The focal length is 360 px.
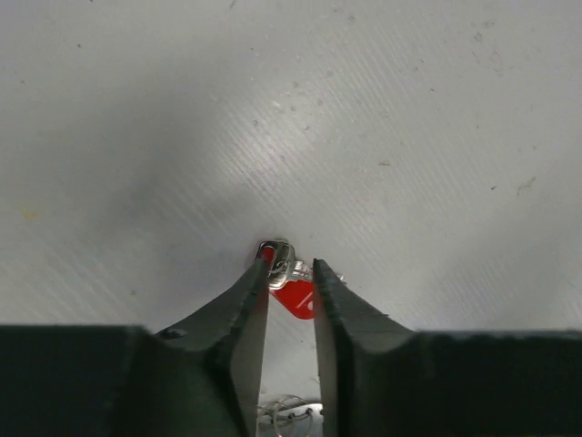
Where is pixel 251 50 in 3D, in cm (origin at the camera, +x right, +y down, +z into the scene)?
(-1.8, -7.9, 16.2)

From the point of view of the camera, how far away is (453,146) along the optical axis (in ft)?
0.647

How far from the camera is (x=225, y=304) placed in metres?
0.093

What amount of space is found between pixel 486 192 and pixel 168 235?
0.178 m

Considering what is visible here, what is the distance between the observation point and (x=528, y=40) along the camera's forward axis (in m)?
0.198

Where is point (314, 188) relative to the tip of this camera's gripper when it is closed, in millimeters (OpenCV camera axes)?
(11, -35, 31)

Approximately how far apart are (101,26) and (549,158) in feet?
0.822

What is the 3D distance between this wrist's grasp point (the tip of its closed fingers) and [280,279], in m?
0.027

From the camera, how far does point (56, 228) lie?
15.4 centimetres

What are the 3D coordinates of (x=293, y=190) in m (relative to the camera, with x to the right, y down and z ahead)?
(0.001, -0.016, 0.178)

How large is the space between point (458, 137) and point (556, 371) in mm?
189

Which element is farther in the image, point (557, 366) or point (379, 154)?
point (379, 154)

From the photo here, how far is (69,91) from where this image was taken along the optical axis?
0.482 feet

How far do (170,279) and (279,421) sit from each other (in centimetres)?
10.0

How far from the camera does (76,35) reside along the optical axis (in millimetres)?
145

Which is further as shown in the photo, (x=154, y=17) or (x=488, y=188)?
(x=488, y=188)

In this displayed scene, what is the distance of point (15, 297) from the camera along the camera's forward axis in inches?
6.08

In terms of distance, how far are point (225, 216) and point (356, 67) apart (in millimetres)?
97

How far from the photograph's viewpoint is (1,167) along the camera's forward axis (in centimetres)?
14.5

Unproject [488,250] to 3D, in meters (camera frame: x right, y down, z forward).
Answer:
(0.120, 0.017, 0.215)

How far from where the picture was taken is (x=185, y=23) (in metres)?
0.154

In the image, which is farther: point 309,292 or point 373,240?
point 373,240

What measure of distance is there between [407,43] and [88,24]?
14.8 centimetres

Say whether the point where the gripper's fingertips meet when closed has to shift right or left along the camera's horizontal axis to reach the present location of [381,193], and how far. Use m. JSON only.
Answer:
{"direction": "right", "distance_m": 0.048}

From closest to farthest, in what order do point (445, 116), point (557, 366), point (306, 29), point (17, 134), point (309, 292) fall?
point (557, 366) < point (309, 292) < point (17, 134) < point (306, 29) < point (445, 116)

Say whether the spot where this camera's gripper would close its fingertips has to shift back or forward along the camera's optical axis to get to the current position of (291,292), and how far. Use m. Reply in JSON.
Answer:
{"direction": "forward", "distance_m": 0.033}

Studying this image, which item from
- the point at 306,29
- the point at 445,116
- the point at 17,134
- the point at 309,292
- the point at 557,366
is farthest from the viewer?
the point at 445,116
